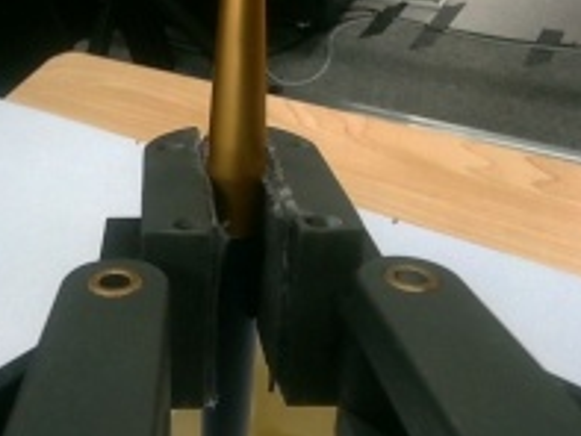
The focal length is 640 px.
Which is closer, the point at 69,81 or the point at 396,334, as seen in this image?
the point at 396,334

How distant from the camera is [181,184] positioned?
94 millimetres

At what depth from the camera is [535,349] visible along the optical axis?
33.1 cm

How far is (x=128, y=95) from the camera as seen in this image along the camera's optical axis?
0.543 meters

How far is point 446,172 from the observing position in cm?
44.2

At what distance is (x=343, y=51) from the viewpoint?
1.685 meters

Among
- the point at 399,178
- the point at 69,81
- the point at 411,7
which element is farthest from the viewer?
the point at 411,7

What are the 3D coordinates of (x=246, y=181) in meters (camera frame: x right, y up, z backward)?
(-0.007, 0.006, -0.101)

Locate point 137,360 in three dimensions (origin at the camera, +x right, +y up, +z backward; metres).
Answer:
(-0.015, -0.014, -0.060)

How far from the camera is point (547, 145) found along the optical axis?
1.381 m

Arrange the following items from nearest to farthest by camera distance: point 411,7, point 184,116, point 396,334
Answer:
1. point 396,334
2. point 184,116
3. point 411,7

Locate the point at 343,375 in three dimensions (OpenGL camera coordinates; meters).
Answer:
(0.006, -0.020, -0.085)

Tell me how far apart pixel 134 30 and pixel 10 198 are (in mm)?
1156

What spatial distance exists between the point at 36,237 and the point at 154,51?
1215 mm

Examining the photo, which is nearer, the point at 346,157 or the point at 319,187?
the point at 319,187

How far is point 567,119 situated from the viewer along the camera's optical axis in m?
1.422

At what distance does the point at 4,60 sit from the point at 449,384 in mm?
1295

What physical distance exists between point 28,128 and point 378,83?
3.902 feet

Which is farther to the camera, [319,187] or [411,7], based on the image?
[411,7]

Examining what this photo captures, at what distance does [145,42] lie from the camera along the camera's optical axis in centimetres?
152.3

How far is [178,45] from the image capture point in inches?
65.22

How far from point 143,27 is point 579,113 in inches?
38.25
